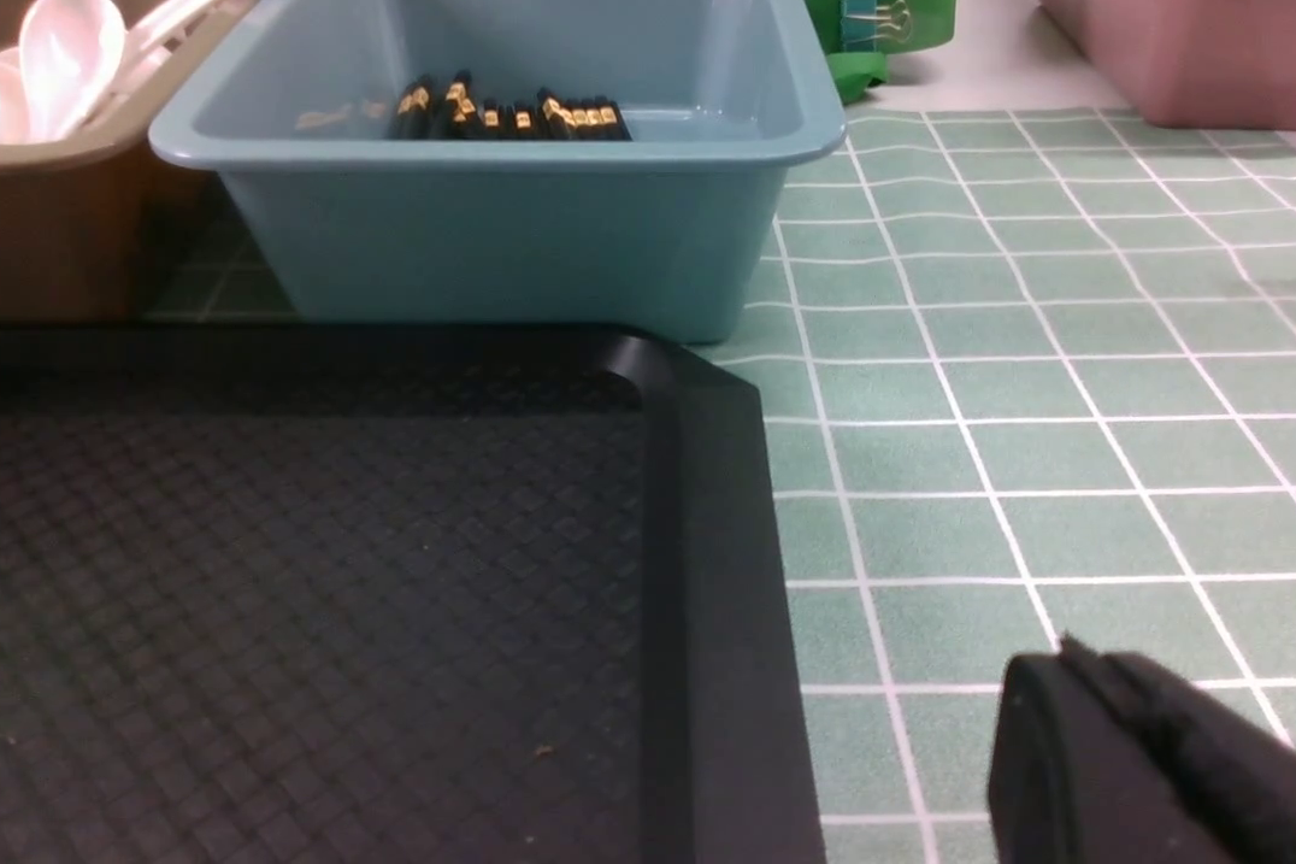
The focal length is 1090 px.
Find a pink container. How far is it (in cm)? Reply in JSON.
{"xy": [1223, 57], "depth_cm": 56.2}
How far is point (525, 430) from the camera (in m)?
0.373
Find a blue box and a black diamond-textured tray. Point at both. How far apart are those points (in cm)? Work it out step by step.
Blue box: at (487, 224), depth: about 37.0 cm
Black diamond-textured tray: at (247, 576), depth: about 31.7 cm
Gap in the image plane: about 12.8 cm
Depth gap = 37.0 - 31.7 = 5.3 cm
Total distance = sqrt(gap in the image plane^2 + depth gap^2) = sqrt(12.8^2 + 5.3^2) = 13.9 cm
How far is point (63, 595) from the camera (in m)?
0.310
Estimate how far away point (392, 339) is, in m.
0.401
